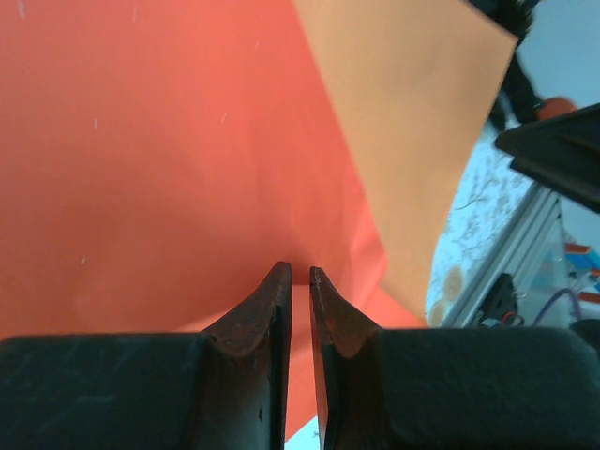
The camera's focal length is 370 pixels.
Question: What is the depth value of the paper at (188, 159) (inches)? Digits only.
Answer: 7.3

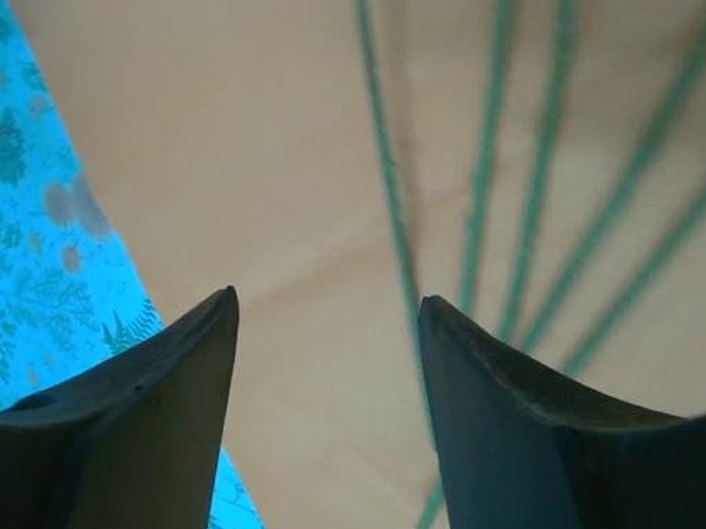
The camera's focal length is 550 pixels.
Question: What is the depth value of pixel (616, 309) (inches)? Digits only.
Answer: 7.8

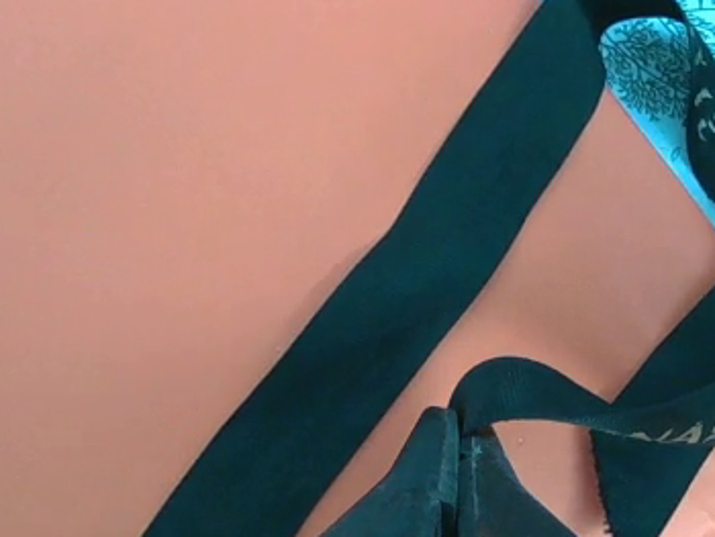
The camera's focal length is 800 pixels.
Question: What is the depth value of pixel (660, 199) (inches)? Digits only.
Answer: 7.3

